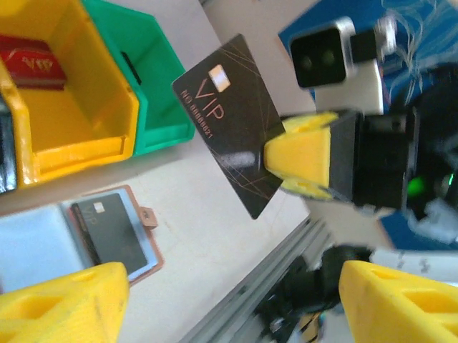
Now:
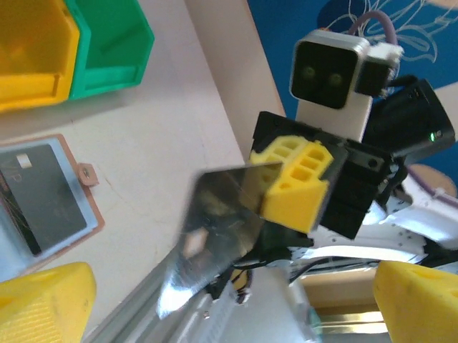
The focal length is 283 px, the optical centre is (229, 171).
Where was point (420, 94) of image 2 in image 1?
moved
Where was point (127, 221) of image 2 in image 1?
[184, 261]
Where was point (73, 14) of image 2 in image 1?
[134, 90]
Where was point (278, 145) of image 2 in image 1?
moved
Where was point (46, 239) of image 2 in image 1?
hidden
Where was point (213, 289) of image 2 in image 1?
[278, 335]
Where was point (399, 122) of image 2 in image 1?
moved
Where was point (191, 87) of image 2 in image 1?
hidden
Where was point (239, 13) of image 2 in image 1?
[282, 67]
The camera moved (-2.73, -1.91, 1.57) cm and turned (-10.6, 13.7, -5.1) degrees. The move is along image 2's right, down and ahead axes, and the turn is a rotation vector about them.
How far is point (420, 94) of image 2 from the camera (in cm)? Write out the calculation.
In image 1: it moved, so can't triangulate
Estimated depth: about 23.1 cm
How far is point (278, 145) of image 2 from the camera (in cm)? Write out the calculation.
In image 1: it moved, so can't triangulate
Estimated depth: about 18.5 cm
